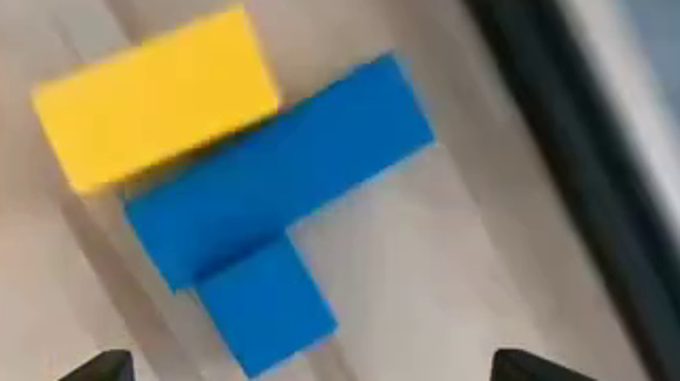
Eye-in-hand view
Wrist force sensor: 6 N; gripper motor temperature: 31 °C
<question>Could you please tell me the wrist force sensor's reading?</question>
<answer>6 N.</answer>
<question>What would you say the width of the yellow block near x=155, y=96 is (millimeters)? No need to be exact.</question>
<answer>30 mm</answer>
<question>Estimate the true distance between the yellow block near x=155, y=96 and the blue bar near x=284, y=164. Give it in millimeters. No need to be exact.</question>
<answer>42 mm</answer>
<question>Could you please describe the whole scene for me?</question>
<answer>Some brightly coloured blocks rest close together on a pale, wood-like surface. A thick black strip runs diagonally down the right side, and dark gripper tips show at the bottom edge. The picture is a little blurry.</answer>
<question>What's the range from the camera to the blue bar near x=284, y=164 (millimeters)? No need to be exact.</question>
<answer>199 mm</answer>
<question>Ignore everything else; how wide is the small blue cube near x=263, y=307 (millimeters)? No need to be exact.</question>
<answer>29 mm</answer>
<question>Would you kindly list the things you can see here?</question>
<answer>I can see a yellow block, a long blue block, a smaller blue block, a black diagonal strip and two dark gripper tips on a pale surface.</answer>
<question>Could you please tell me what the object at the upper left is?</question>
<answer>A yellow block.</answer>
